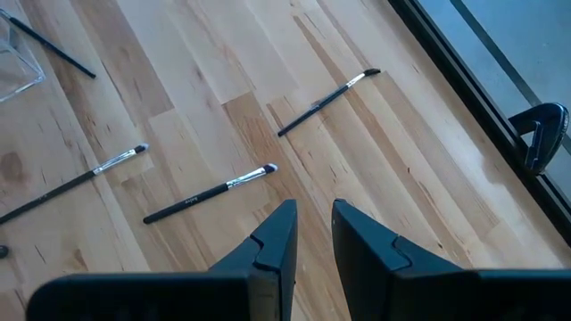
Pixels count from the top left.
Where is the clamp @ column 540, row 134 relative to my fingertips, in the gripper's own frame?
right by 291 mm / down by 36 mm / forward by 242 mm
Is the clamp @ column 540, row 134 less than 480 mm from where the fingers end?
yes
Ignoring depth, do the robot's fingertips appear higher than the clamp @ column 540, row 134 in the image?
no
